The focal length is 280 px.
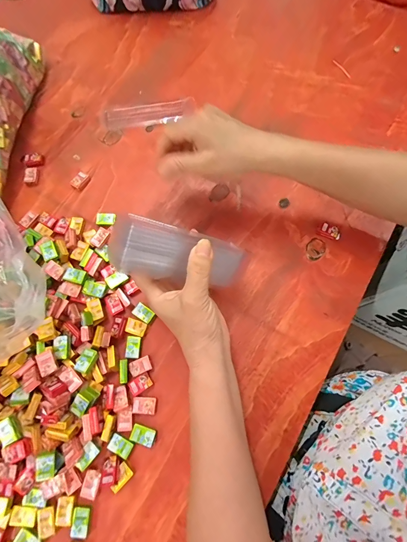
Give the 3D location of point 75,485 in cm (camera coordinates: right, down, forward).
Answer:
(-13.3, 22.2, 28.5)

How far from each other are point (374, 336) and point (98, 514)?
64.4 centimetres

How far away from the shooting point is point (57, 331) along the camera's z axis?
325 millimetres

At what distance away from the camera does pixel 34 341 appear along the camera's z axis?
1.032ft

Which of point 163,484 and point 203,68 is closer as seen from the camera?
point 163,484

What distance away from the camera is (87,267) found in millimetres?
348

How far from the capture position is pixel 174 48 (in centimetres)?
47.7

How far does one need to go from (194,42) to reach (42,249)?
438mm

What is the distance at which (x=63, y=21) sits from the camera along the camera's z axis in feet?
1.638

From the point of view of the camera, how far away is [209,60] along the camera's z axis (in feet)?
1.538

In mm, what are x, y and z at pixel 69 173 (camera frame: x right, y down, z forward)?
(-199, -146, 410)

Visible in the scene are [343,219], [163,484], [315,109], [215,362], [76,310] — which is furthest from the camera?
[315,109]

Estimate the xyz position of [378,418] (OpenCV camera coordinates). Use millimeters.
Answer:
(153, 129, 241)

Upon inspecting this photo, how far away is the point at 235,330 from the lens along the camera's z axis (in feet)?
1.108

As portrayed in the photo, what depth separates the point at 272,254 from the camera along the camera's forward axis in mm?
363

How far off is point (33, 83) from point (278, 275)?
480 millimetres

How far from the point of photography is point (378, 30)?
473mm

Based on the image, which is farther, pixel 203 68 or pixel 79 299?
pixel 203 68

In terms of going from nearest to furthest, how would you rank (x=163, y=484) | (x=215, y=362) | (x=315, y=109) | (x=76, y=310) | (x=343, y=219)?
(x=215, y=362), (x=163, y=484), (x=76, y=310), (x=343, y=219), (x=315, y=109)

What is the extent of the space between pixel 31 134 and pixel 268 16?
0.451 metres

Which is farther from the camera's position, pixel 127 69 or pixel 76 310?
pixel 127 69

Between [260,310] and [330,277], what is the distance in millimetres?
102

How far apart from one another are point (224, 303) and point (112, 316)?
0.457ft
